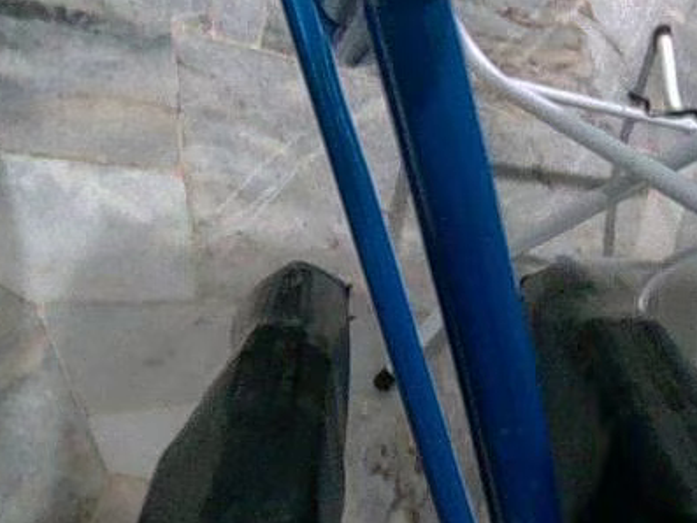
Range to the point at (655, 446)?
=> 0.061 m
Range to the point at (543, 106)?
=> 0.753 m
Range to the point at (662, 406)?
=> 0.064 m
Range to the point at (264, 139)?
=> 0.848 m
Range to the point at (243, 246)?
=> 0.849 m
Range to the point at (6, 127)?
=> 0.720 m
